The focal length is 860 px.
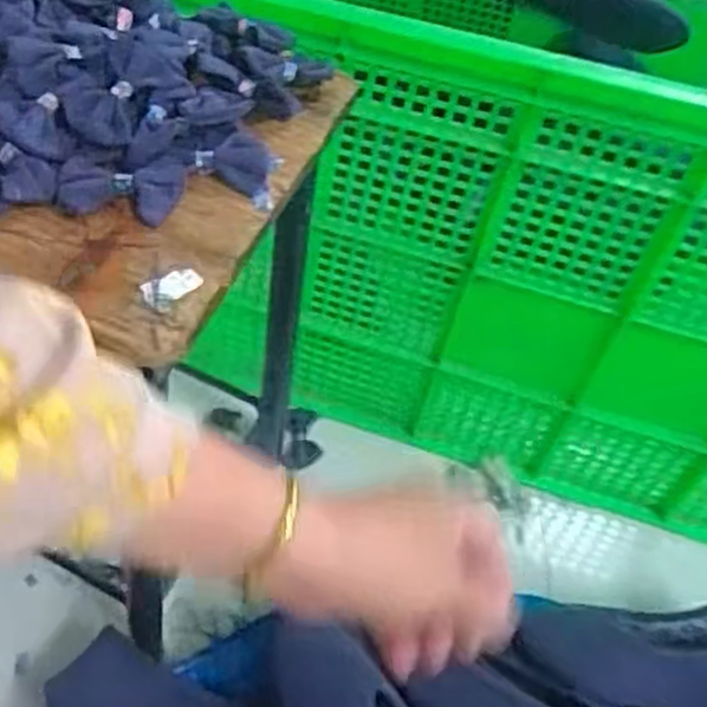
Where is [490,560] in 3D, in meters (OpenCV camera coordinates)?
(0.061, 0.091, 0.436)

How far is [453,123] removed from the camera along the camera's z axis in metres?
0.72

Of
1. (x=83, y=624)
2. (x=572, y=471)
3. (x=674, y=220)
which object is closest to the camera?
(x=674, y=220)

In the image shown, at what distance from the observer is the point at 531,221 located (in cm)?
78.1

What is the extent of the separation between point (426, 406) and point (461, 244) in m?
0.24

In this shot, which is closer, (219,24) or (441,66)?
(219,24)

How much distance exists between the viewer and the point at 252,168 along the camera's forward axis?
0.53 m

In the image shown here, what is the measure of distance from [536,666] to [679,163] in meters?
0.47

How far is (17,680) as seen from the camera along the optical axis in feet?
2.83

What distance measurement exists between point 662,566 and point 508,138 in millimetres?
594

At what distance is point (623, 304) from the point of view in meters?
0.83

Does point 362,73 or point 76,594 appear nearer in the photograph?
point 362,73

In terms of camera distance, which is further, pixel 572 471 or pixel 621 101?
pixel 572 471

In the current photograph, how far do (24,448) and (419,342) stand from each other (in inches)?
25.33

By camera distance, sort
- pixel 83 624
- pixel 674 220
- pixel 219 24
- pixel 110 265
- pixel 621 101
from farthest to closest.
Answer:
pixel 83 624, pixel 674 220, pixel 621 101, pixel 219 24, pixel 110 265

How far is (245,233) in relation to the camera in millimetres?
507

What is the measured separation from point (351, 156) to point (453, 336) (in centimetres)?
23.6

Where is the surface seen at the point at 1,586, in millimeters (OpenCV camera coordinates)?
(-351, 224, 888)

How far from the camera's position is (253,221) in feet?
1.69

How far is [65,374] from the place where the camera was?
346 mm

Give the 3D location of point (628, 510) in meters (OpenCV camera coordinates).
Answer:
(0.305, 0.164, 1.070)

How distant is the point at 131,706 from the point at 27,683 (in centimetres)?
16.7

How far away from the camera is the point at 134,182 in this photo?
49.2 cm
